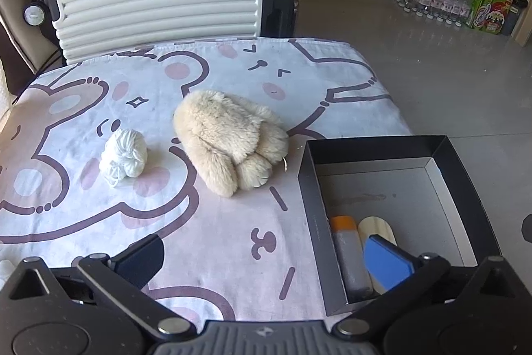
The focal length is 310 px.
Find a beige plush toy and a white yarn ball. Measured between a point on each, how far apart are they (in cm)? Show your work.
Beige plush toy: pixel (232, 140), depth ≈ 34.0 cm
White yarn ball: pixel (124, 154), depth ≈ 34.4 cm
Gap across the image ≈ 13.5 cm
Depth gap = 34.4 - 34.0 = 0.4 cm
Total distance = √(gap across the image² + depth gap²) = √(13.5² + 0.4²) = 13.5 cm
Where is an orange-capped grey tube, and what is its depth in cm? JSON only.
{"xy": [348, 248], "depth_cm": 28.6}
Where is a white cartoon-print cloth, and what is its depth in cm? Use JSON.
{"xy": [182, 65], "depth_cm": 51.7}
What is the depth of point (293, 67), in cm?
52.9
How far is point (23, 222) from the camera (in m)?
0.322
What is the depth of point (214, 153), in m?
0.342
